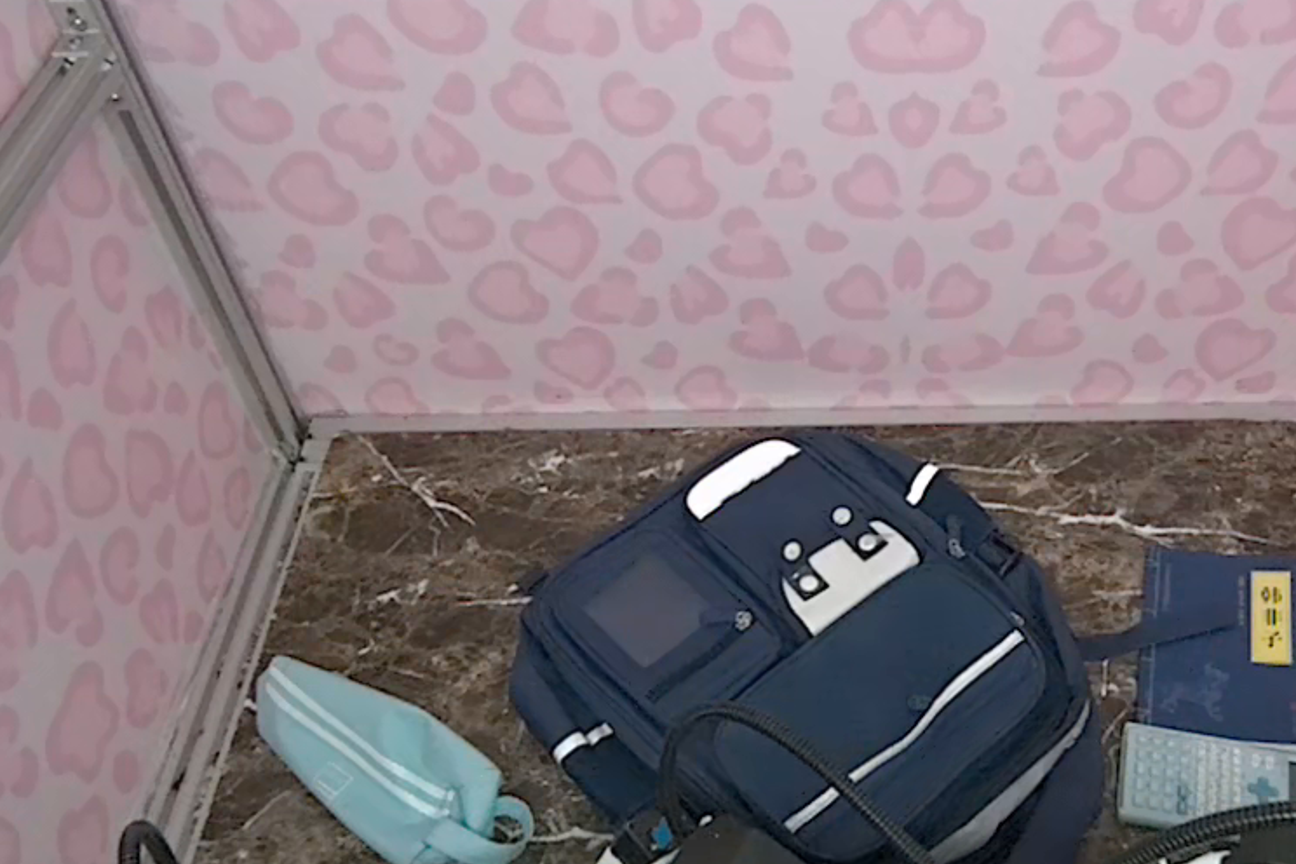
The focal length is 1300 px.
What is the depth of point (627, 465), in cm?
120.1
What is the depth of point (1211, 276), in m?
1.156
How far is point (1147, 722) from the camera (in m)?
1.013
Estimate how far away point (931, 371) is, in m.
1.238
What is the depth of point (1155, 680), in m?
1.034
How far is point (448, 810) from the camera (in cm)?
93.7
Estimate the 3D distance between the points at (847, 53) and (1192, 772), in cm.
60.4
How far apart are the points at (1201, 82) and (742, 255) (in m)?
0.398
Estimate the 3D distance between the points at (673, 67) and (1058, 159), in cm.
31.8
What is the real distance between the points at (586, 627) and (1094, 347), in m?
0.537
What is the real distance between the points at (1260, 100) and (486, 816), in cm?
80.0
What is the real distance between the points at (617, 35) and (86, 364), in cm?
47.0
